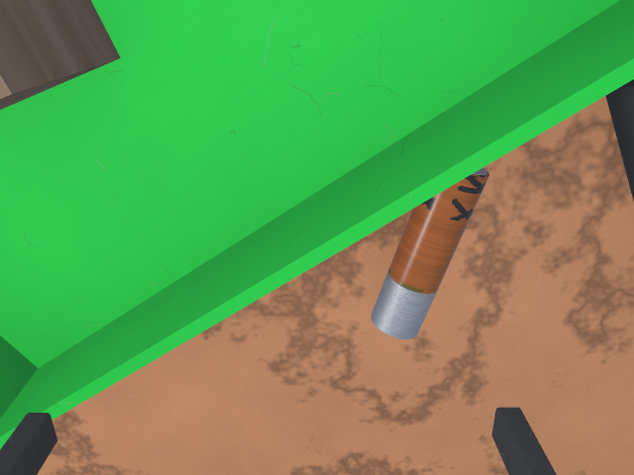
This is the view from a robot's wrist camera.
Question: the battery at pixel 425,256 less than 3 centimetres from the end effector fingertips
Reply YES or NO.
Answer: NO

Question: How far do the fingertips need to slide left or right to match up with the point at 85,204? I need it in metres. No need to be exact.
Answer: The arm's lateral step to align the jaws with the point at 85,204 is 0.05 metres to the left.

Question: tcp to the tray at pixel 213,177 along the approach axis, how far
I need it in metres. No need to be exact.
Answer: The tray at pixel 213,177 lies ahead of the gripper tips, along the gripper axis, by 0.04 metres.

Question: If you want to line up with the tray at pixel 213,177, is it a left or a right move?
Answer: To grasp the tray at pixel 213,177, the jaws have to slide left.

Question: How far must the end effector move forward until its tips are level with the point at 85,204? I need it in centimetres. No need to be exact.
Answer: The gripper's remaining advance to be level with the point at 85,204 is 4 centimetres.

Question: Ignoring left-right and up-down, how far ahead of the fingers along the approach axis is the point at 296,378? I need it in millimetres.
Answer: Depth-wise, along the approach, the point at 296,378 lies in front of the fingers by 47 millimetres.

